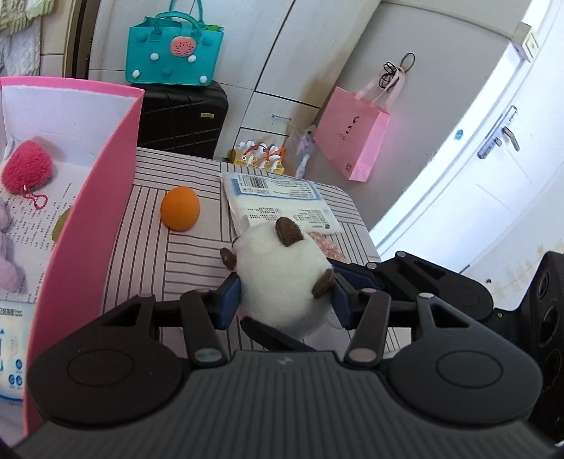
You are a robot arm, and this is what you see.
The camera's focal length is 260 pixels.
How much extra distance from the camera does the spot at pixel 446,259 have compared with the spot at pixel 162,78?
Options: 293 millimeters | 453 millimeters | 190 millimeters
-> 453 millimeters
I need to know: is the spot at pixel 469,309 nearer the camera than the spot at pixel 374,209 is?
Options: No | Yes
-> Yes
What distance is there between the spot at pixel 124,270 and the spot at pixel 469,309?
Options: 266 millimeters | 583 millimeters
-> 266 millimeters
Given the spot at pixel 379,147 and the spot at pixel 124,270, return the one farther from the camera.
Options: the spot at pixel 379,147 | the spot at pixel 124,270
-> the spot at pixel 379,147
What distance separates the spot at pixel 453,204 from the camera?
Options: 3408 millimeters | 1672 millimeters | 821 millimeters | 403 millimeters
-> 821 millimeters
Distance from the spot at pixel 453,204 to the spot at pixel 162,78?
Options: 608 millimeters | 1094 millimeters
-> 1094 millimeters
